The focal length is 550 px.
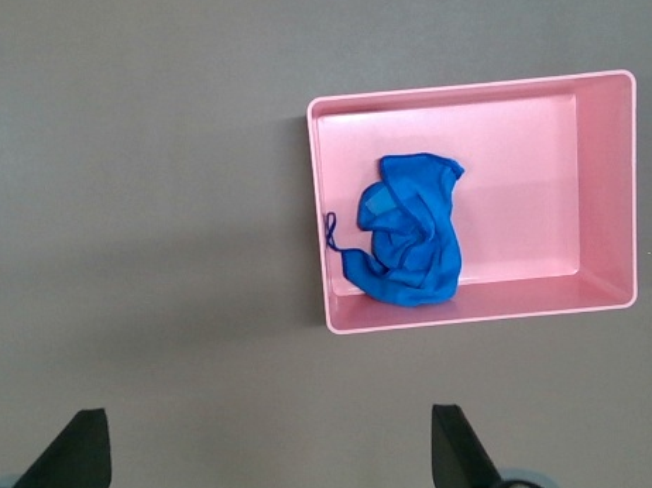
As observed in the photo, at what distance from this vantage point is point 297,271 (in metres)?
0.664

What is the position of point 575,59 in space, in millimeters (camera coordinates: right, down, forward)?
(285, -211, 622)

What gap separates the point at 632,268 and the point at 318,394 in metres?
0.385

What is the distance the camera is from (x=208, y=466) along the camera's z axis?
71.2cm

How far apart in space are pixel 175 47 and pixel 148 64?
0.037 m

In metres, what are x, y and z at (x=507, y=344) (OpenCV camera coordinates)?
(0.224, 0.124, 0.689)

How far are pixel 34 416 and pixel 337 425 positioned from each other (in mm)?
388

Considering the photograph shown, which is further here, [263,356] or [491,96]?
[263,356]

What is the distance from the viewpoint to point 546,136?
63.9 cm

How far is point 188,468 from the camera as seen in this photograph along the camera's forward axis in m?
0.712

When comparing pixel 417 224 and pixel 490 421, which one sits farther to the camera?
pixel 490 421

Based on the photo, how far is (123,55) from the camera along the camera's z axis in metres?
0.607

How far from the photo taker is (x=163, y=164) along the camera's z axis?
0.633 m

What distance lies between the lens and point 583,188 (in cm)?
64.1

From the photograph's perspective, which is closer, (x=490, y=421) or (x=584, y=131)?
(x=584, y=131)

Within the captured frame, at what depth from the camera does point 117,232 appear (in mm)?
647

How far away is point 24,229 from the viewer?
643 mm

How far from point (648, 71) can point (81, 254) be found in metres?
0.701

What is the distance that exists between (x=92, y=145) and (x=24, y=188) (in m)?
0.098

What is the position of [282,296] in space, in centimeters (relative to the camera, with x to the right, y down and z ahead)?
(-5.3, 6.4, 67.0)

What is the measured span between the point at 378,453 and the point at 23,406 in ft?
1.503
